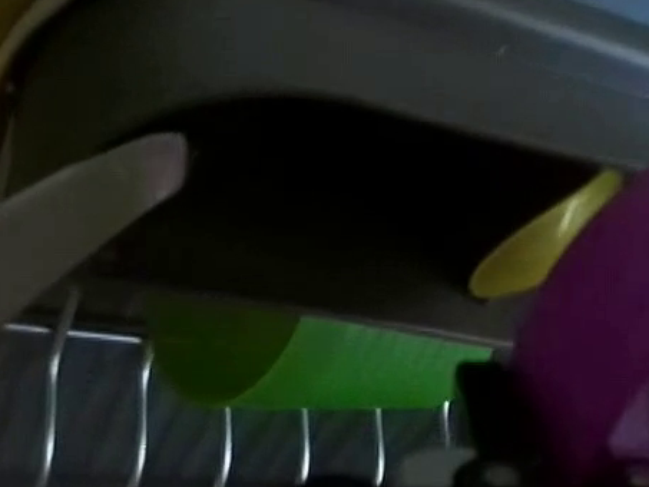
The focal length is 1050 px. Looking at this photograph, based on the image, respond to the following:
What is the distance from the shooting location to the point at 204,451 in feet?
1.310

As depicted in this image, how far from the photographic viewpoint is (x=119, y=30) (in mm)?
178

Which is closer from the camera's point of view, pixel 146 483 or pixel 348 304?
pixel 348 304

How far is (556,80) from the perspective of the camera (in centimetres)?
20.9

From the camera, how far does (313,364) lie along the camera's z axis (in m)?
0.266

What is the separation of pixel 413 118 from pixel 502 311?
0.074m

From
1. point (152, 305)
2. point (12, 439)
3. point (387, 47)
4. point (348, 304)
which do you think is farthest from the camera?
point (12, 439)

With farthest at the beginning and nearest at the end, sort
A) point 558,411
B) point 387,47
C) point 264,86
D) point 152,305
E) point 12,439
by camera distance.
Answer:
point 12,439
point 152,305
point 387,47
point 264,86
point 558,411

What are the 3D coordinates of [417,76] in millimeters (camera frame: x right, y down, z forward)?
(16, -28, 182)

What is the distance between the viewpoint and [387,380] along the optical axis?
0.954ft

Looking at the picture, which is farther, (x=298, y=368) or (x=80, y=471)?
(x=80, y=471)

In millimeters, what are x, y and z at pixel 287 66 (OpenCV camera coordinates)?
(-6, -28, 169)

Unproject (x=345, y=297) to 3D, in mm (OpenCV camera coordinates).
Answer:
(4, 11, 211)

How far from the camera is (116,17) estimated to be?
18.1cm

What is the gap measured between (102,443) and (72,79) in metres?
0.230

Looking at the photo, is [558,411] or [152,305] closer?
[558,411]

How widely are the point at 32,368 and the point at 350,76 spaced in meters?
0.210

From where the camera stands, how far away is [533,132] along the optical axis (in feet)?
0.609

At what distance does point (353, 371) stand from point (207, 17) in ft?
0.420

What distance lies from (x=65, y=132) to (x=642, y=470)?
4.07 inches

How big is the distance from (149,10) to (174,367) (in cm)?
12.7

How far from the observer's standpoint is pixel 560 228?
20.0 cm

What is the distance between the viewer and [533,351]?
0.156 meters
